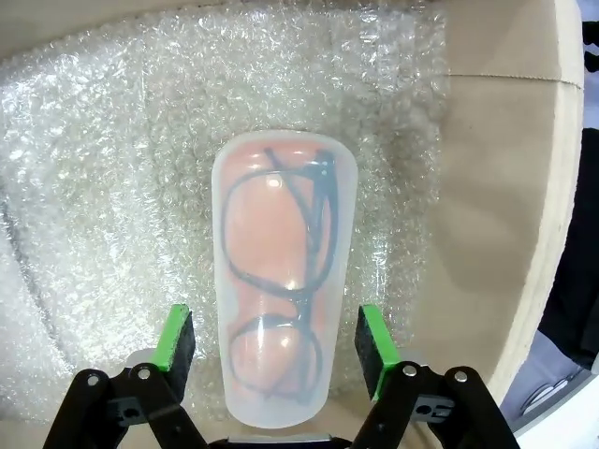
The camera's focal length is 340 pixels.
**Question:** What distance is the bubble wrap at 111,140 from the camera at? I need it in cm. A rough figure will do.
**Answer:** 13

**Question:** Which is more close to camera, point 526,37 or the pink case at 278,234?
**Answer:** point 526,37

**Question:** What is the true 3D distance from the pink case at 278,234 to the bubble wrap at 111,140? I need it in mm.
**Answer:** 87

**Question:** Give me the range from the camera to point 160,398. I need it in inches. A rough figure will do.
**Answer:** 3

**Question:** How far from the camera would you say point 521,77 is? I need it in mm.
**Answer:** 89

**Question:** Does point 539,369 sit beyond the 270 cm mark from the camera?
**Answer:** No

